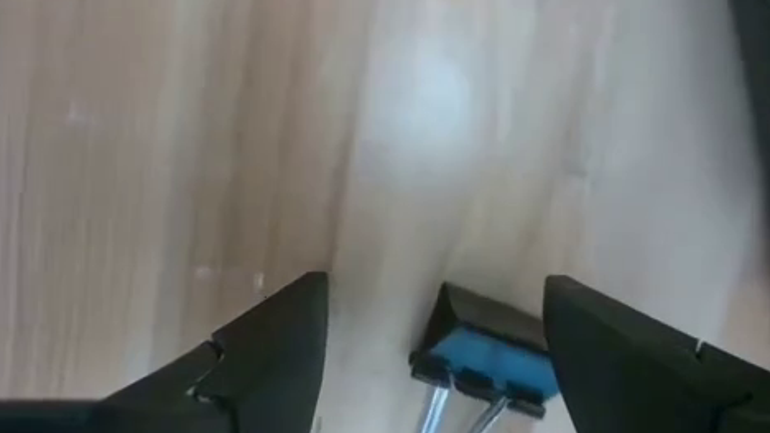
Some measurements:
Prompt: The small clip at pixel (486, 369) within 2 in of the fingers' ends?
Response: Yes

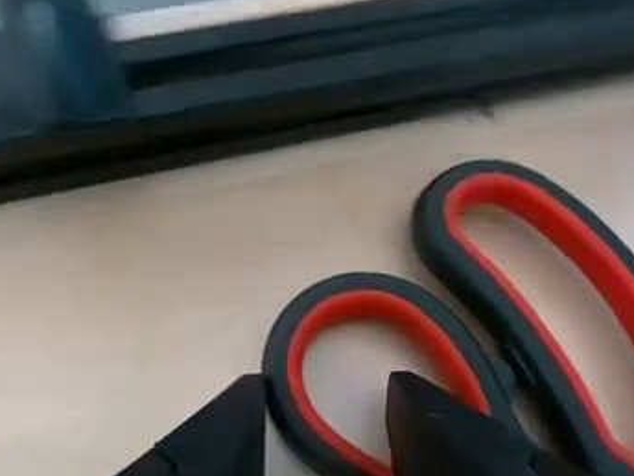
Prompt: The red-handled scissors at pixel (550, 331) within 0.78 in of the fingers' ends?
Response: No

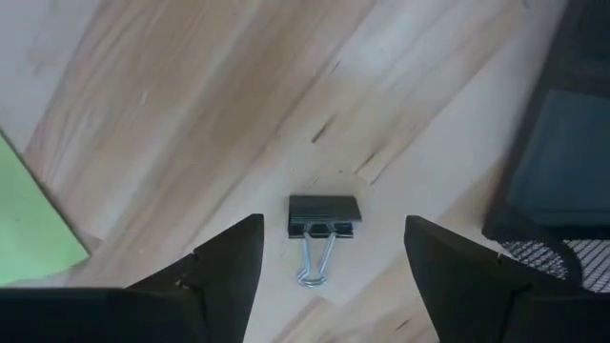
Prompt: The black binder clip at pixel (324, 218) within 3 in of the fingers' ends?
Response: Yes

